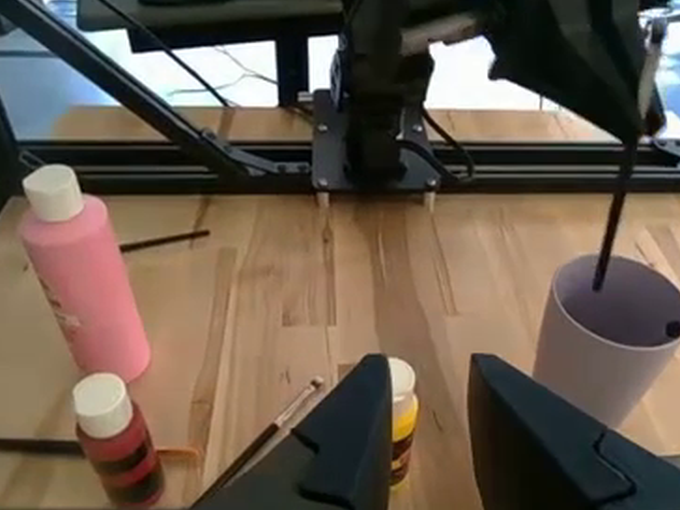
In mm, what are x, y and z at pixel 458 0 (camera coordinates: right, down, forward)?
(53, -113, 268)

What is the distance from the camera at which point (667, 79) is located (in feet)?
9.149

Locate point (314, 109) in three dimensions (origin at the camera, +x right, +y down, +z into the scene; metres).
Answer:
(-0.026, -0.160, 0.674)

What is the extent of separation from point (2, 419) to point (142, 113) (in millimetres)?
276

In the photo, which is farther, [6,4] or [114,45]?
[114,45]

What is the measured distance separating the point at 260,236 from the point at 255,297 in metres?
0.078

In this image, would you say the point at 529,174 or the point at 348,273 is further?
the point at 529,174

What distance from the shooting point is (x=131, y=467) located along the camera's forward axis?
335 mm

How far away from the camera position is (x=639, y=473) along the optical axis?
6.0 centimetres

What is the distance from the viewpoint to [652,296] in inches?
13.23

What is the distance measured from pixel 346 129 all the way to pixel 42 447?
0.413m

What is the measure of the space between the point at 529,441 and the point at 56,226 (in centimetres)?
33.3

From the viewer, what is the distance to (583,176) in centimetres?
61.3

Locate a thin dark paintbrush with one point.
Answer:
(615, 215)

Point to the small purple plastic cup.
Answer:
(615, 339)

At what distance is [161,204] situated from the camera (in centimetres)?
59.4

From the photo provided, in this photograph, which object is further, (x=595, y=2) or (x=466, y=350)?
(x=466, y=350)

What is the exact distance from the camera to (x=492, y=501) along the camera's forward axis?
8.6 cm

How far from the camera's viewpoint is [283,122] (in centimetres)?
71.0
